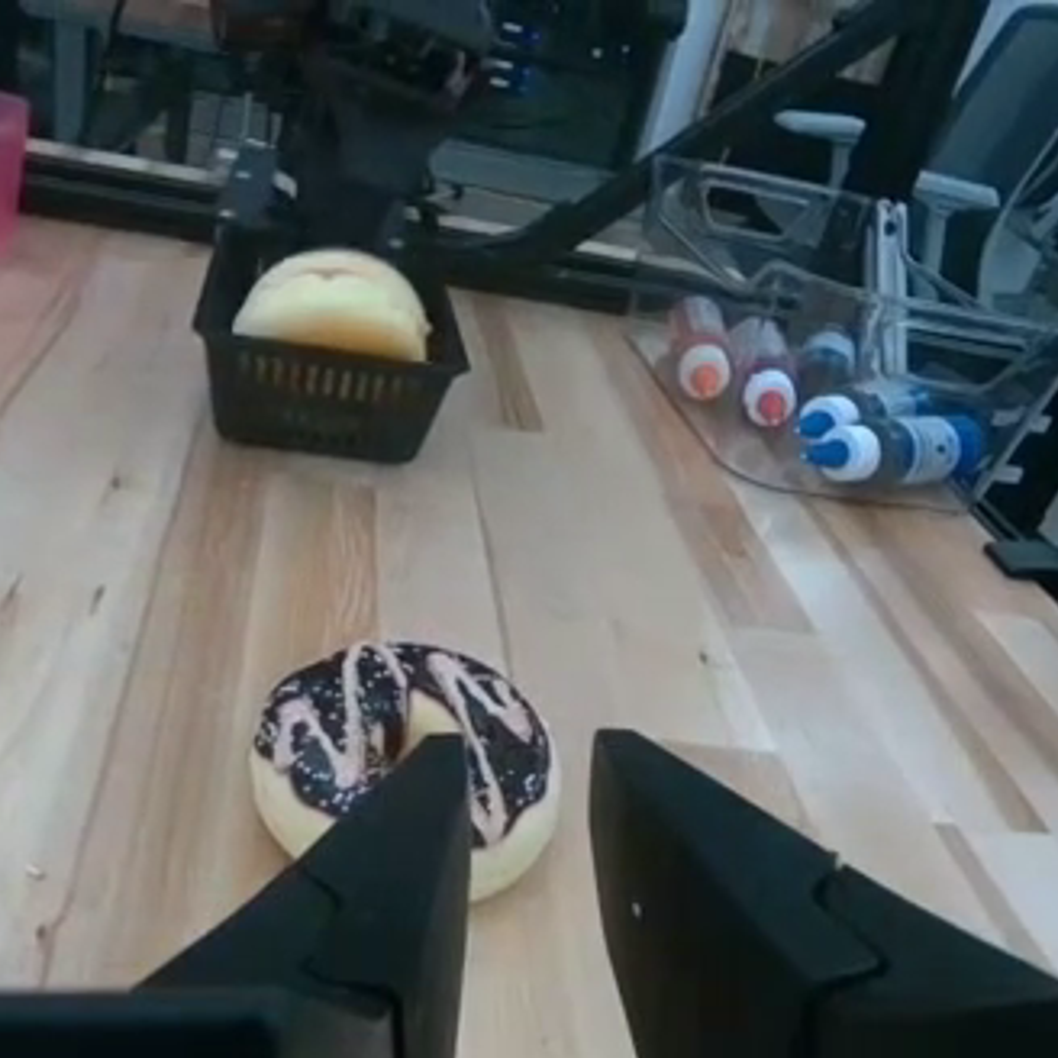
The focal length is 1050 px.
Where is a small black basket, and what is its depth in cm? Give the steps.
Pixel: (314, 401)
Edges: (195, 327), (447, 386)
Apparent span = sqrt((447 - 195)**2 + (386 - 327)**2) = 259 px
Actual span ~ 10.4 cm
Distance from the camera = focal length * actual span / apparent span = 1050 * 10.4 / 259 = 42.2 cm
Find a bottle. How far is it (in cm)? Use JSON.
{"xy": [924, 449], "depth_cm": 53.9}
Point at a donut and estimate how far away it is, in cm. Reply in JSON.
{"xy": [391, 691], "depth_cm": 29.0}
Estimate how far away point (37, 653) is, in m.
0.32
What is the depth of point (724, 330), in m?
0.59
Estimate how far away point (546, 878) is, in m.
0.28
